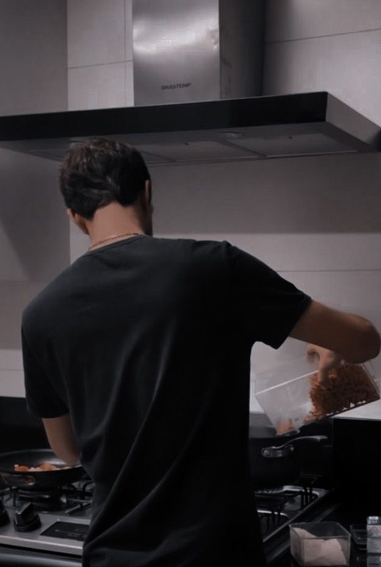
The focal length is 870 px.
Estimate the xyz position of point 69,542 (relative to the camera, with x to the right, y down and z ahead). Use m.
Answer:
(-0.22, 0.47, 1.59)

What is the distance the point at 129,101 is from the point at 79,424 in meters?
1.05

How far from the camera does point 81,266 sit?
1.25 meters

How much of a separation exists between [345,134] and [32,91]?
0.76 meters

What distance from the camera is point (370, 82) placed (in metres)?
1.88

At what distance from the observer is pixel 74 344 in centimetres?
126

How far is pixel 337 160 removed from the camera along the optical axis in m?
1.92

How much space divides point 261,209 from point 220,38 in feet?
1.47

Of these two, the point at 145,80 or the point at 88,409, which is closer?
the point at 88,409

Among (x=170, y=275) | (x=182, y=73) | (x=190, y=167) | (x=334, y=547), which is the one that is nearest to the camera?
(x=170, y=275)

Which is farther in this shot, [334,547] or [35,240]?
[35,240]

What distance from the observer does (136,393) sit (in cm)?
123

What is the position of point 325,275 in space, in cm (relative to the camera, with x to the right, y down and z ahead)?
(30, -2, 195)

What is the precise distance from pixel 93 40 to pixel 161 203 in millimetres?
440

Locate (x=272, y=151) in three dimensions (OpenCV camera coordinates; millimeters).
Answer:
(177, -286, 1893)

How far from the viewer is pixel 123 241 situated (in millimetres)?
1222

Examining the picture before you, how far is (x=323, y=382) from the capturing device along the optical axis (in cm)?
146

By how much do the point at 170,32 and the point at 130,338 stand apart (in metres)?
0.79

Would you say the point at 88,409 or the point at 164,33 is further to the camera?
the point at 164,33

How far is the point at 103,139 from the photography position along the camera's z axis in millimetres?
1307

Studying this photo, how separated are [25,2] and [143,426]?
3.73 ft

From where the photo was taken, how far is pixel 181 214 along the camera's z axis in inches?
82.4

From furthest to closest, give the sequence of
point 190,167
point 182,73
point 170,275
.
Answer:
point 190,167 → point 182,73 → point 170,275
